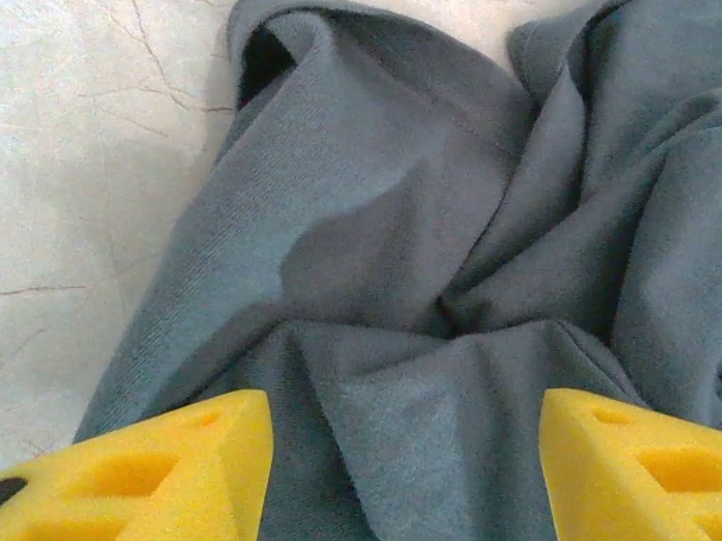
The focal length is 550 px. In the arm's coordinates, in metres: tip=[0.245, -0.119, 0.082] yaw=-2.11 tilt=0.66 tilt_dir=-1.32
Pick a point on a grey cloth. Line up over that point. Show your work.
Grey cloth: pixel (426, 238)
Where the gripper would land: (342, 376)
Offset right in the image ≈ 0.027 m
Offset up in the image ≈ 0.028 m
Image right, in the arm's axes = (cos(yaw), sin(yaw)) = (cos(-2.11), sin(-2.11)) = (-0.513, -0.858)
Image up, in the arm's axes = (-sin(yaw), cos(yaw)) = (0.858, -0.513)
Move = offset right · image right + offset up · image up = 0.027 · (-0.513, -0.858) + 0.028 · (0.858, -0.513) = (0.010, -0.038) m
Goal = tip + move = (0.245, -0.119) + (0.010, -0.038) = (0.255, -0.157) m
Length of the move = √(0.010² + (-0.038)²) = 0.039 m
Lined up to begin with (within 0.02 m)? 0.039 ≥ 0.02, so no
